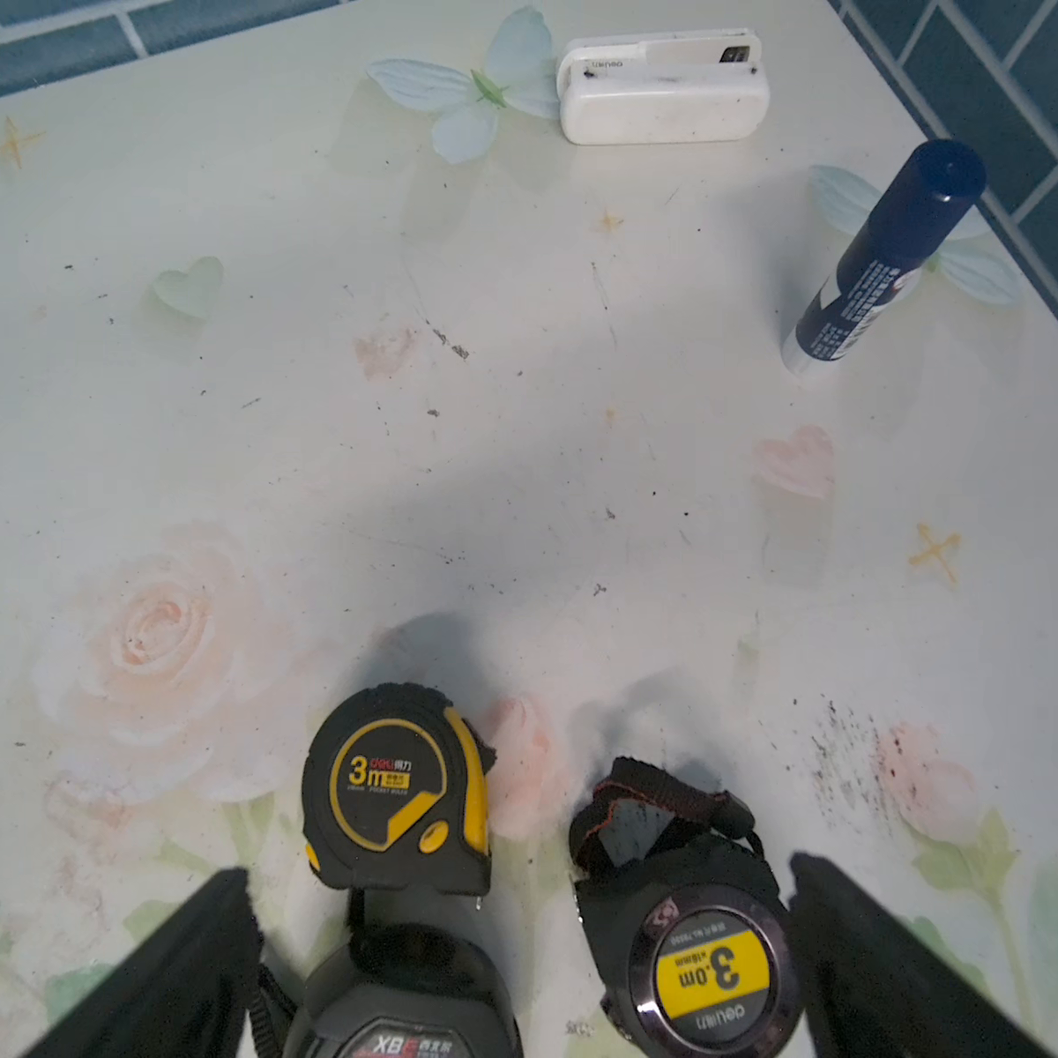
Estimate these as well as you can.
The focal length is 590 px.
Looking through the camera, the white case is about thirty centimetres away.
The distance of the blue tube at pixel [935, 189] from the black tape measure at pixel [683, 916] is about twenty-three centimetres.
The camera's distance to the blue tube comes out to twenty centimetres.
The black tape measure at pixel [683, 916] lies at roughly eighteen centimetres from the camera.
